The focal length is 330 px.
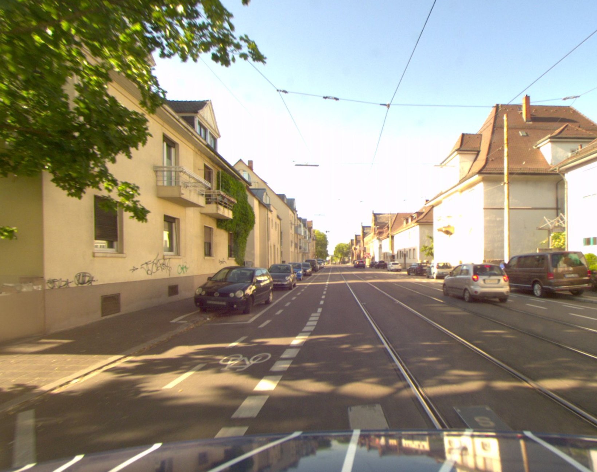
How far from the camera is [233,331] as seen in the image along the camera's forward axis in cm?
880

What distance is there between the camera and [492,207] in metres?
25.0

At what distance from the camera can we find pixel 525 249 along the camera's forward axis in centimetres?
2448

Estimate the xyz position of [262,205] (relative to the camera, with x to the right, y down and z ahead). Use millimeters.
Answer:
(-2854, -2668, 31655)

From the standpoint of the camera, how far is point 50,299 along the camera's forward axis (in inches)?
331

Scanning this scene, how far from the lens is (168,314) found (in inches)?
451

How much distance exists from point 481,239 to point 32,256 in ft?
88.0

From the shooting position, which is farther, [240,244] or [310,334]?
[240,244]

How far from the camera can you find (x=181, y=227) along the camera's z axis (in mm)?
14817

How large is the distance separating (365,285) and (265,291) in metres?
9.80

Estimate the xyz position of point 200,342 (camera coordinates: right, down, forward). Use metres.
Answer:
(-2.13, 2.43, 7.88)

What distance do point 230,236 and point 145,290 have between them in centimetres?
1000

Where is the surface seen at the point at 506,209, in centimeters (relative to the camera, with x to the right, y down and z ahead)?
(1467, -191, 2129)

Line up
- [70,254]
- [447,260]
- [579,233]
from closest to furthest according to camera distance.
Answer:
[70,254] < [579,233] < [447,260]

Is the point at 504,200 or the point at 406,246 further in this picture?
the point at 406,246

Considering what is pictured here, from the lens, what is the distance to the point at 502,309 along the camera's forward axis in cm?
985

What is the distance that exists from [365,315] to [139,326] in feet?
20.5

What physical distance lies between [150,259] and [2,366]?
245 inches

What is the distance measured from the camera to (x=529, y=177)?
80.9ft

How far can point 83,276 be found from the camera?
942cm

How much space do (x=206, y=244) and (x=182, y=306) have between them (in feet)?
17.7

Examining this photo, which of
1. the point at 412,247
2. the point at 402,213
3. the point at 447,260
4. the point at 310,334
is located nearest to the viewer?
the point at 310,334

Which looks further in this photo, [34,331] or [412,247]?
[412,247]
